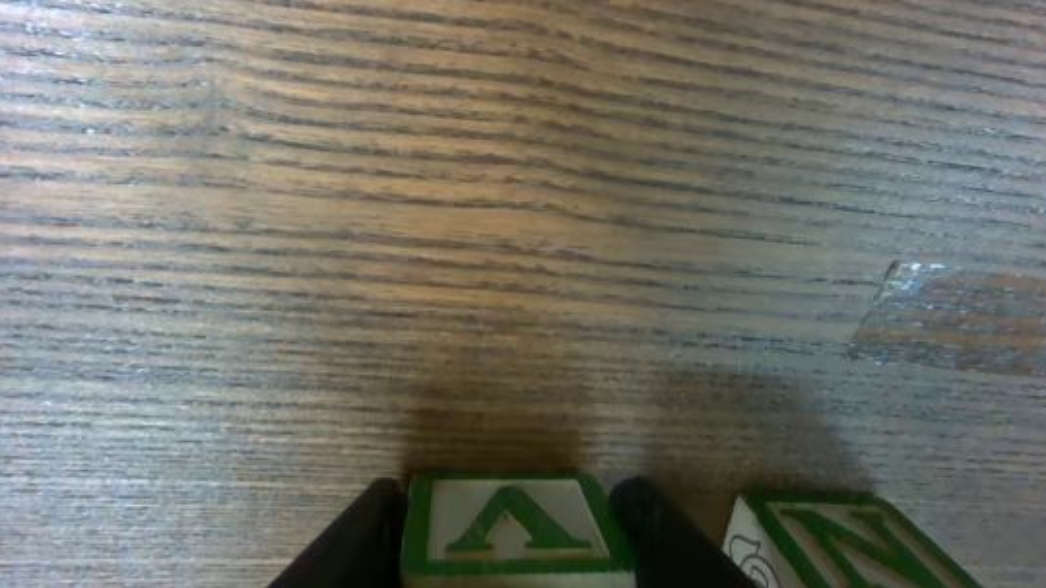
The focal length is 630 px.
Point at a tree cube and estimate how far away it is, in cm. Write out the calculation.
Position in the image: (513, 555)
Edge pixels: (402, 555), (629, 555)
Span in pixels = 629 - 402 = 227 px
Physical span ≈ 2.9 cm
Depth = focal length × physical span / span in pixels = 630 × 2.9 / 227 = 8.0 cm
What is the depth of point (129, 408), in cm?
9.3
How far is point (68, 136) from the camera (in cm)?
8.0
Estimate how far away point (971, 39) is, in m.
0.090
